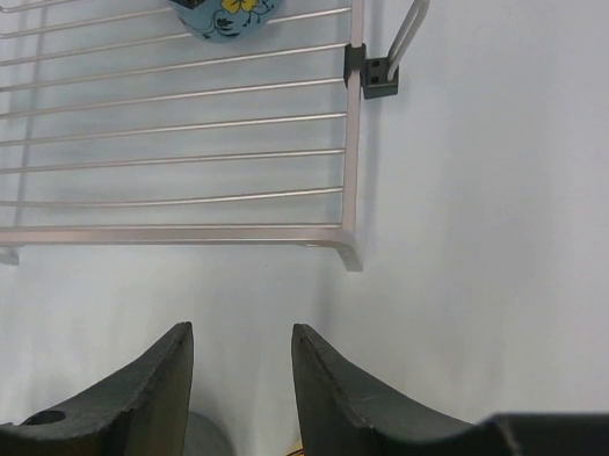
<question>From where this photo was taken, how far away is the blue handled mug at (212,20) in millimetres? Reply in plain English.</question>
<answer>Around 286 millimeters.</answer>
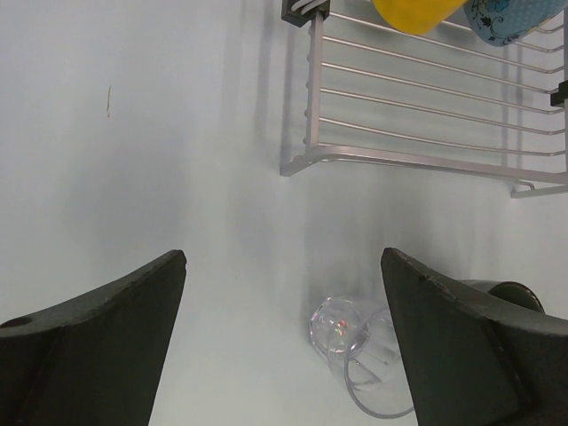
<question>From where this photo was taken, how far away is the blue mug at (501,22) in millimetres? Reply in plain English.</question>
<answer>Around 329 millimeters.</answer>
